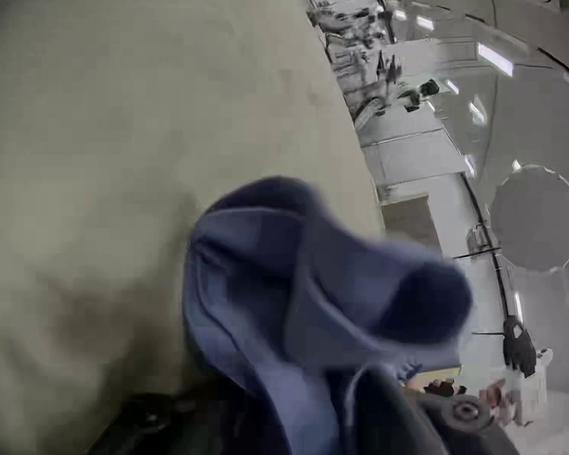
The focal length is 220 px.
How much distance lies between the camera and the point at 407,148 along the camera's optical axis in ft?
9.509

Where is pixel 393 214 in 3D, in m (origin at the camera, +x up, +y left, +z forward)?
(0.092, -0.748, 1.370)

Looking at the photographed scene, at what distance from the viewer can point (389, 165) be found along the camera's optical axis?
9.592 ft

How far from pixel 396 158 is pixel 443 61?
405.3cm

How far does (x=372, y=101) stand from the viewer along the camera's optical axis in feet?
7.183

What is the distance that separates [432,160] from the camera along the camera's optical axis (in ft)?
8.417

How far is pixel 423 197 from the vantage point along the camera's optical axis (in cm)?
131.3

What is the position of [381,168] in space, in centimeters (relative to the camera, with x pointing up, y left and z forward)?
(89.7, -144.6, 297.4)

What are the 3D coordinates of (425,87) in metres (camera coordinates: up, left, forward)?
(1.682, -1.619, 1.867)

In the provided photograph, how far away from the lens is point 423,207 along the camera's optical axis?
4.188ft

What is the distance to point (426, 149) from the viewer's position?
270.5 centimetres

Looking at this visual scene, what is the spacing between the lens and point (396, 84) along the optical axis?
1795 millimetres

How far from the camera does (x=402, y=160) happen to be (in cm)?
284.9

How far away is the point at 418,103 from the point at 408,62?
3723mm
